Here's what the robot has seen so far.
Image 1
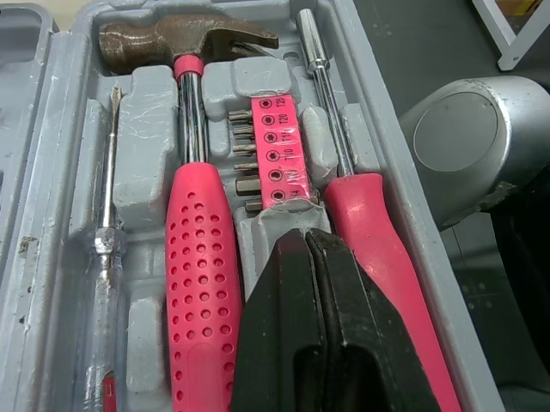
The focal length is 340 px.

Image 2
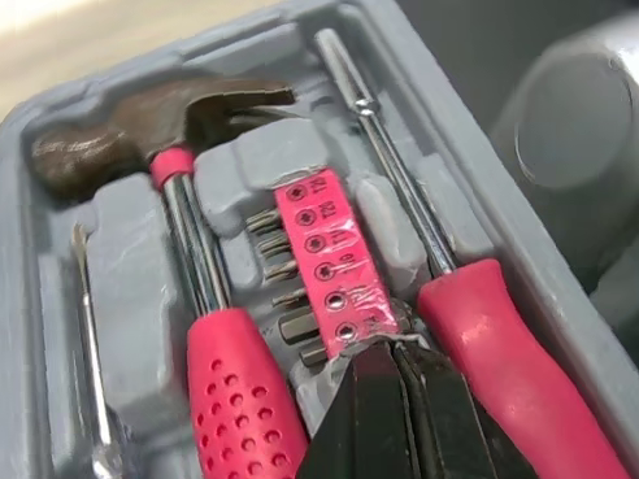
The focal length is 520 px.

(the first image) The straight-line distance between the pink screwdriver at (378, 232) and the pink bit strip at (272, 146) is 0.05 metres.
